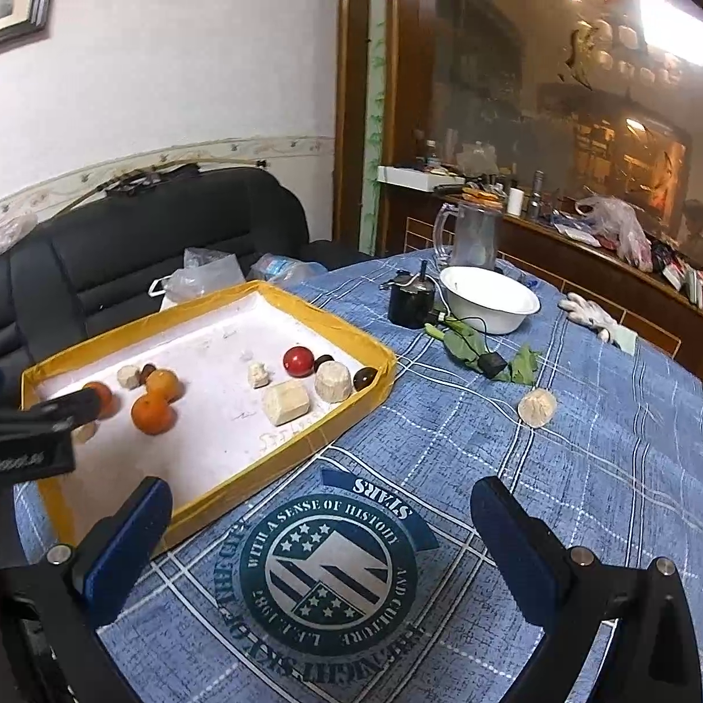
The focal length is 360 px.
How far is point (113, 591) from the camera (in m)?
0.07
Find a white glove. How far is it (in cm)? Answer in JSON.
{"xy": [591, 317], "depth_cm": 48.4}
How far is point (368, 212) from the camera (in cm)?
140.3
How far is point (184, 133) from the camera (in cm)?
99.2
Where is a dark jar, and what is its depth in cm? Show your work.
Position in the image: (411, 304)
Opposite edges: (388, 301), (435, 291)
Apparent span = √((435 − 388)² + (301 − 291)²) = 48 px
Physical span ≈ 6.2 cm
Distance from the camera = focal length × physical span / apparent span = 360 × 6.2 / 48 = 46.5 cm
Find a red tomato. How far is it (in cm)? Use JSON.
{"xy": [297, 361], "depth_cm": 34.6}
